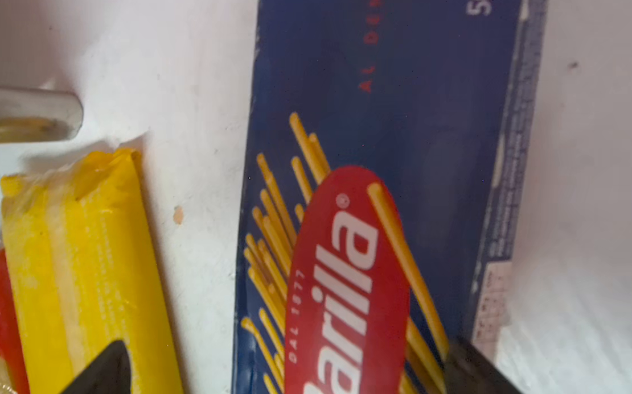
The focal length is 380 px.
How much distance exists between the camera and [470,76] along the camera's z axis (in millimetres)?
87

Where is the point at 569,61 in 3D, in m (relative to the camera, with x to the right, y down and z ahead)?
(0.071, -0.037, 0.112)

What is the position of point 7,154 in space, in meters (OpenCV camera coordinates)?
(-0.177, -0.023, 0.202)

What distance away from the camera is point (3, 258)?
202 millimetres

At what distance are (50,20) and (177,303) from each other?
0.494 ft

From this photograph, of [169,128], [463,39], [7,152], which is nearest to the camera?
[463,39]

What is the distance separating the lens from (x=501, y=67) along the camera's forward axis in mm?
85

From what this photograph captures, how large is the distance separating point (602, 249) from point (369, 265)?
2.74 inches

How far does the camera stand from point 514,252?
0.411 feet

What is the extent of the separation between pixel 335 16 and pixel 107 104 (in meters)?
0.131

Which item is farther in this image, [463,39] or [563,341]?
[563,341]

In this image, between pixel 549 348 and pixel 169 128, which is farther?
pixel 169 128

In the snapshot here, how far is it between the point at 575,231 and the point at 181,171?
14.2 cm

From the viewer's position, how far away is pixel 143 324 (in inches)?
6.34

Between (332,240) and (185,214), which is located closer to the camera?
(332,240)

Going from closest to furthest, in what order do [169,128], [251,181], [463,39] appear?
[463,39] → [251,181] → [169,128]

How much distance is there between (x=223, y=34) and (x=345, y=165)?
0.085 metres

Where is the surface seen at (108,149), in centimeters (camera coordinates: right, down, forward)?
(-10.1, -2.2, 17.6)

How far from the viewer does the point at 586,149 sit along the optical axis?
0.376 feet

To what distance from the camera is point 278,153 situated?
0.350 ft

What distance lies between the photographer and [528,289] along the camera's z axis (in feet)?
0.414

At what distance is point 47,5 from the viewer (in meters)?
0.177
